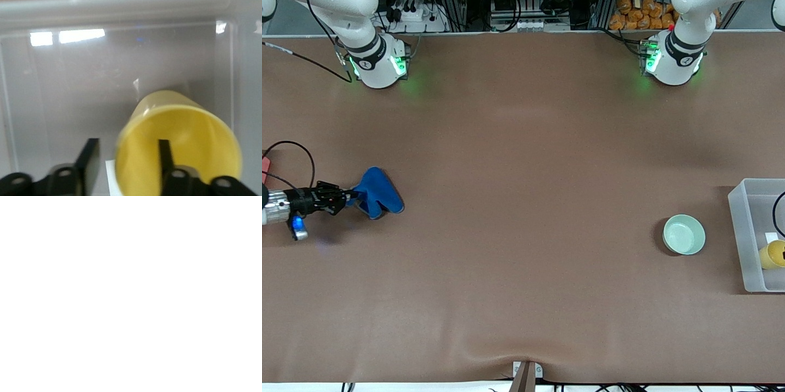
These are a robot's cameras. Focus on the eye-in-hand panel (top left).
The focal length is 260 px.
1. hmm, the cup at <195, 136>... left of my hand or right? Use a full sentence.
With respect to the fingers, the cup at <195, 136> is located on the right.
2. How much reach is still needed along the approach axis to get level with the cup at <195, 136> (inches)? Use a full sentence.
The cup at <195, 136> lies ahead of the gripper tips, along the gripper axis, by 2.4 inches.
